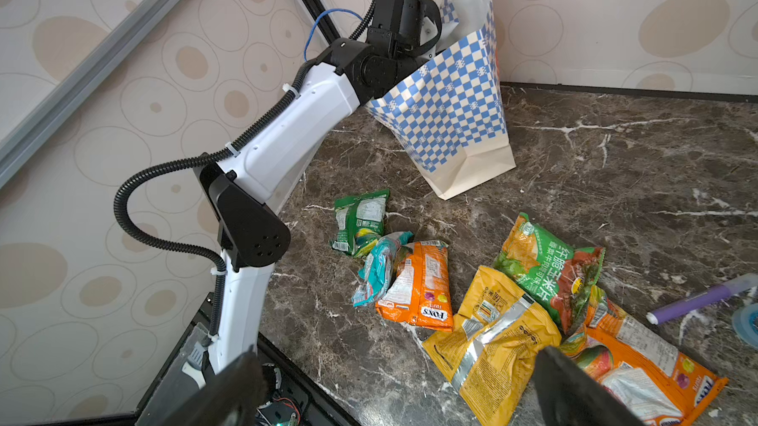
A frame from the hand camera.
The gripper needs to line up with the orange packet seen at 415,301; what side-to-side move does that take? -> Right 2.5 cm.
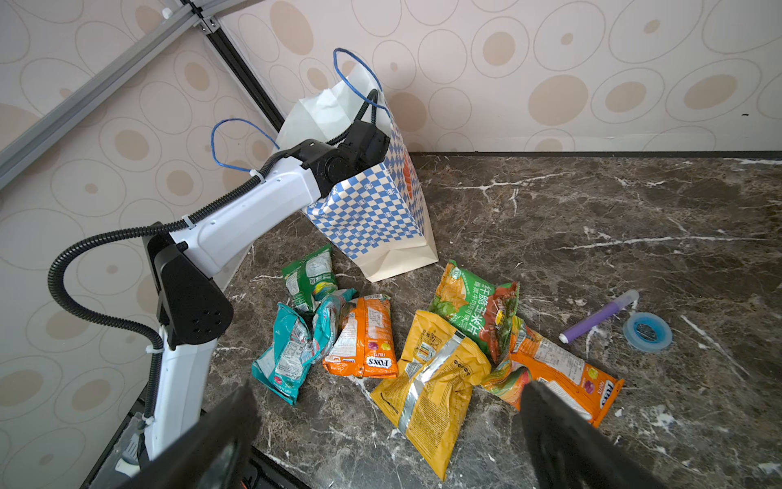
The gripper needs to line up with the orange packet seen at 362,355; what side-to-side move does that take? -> Left 4.9 cm.
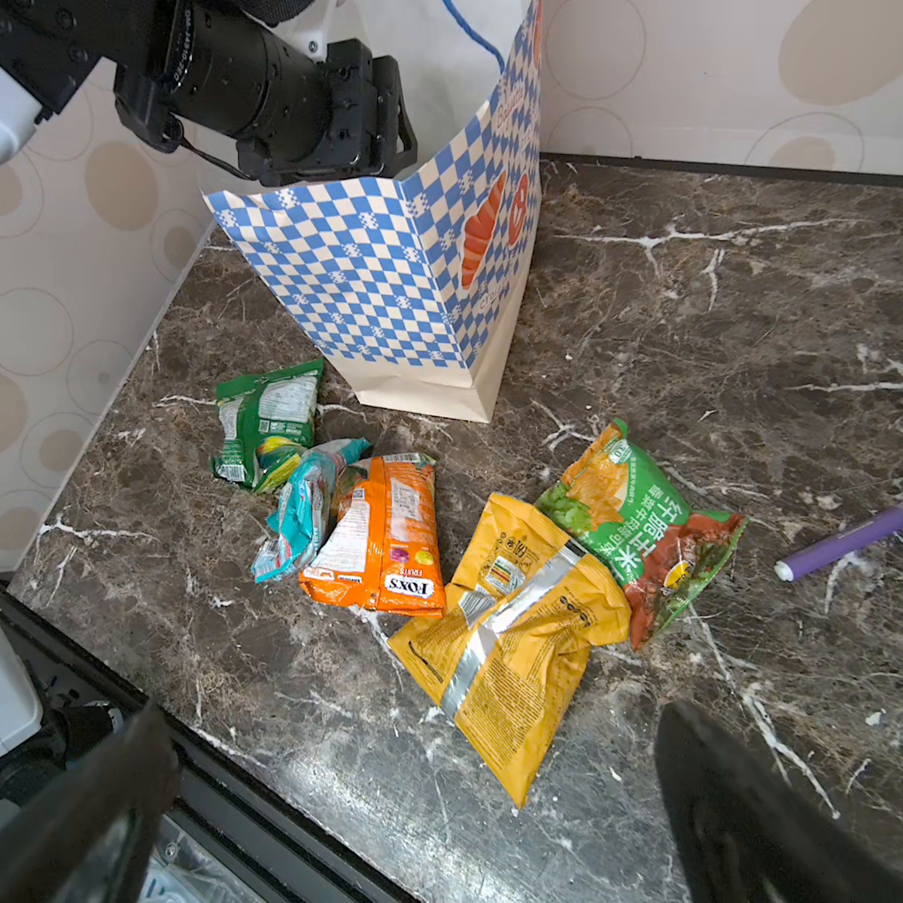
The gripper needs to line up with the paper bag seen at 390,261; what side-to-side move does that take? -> Left 2.0 cm.
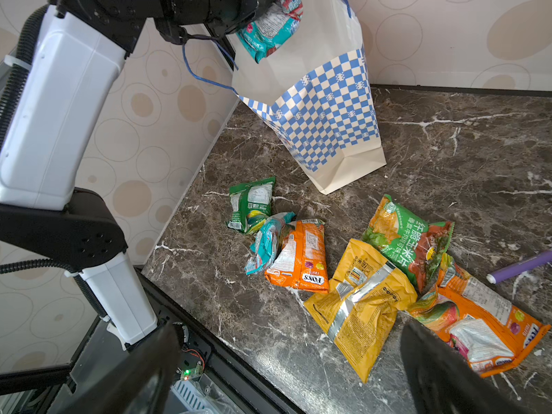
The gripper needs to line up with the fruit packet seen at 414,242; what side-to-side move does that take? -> Right 21.9 cm.
